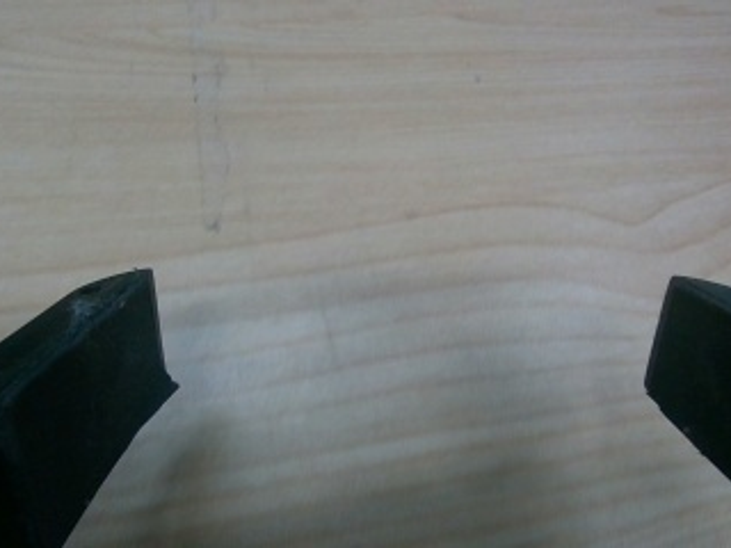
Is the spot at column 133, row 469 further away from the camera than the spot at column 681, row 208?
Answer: Nope
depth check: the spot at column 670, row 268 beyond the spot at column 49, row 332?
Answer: Yep
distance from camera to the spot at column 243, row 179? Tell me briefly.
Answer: 5.7in from the camera.
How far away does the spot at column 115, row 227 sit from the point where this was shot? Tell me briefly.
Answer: 5.3in from the camera.
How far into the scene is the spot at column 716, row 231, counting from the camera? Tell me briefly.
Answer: Maybe 5.8in.
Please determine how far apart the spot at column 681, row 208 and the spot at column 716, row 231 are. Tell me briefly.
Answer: ~0.4in
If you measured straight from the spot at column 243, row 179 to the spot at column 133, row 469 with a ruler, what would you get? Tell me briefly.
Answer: 3.2in or so.
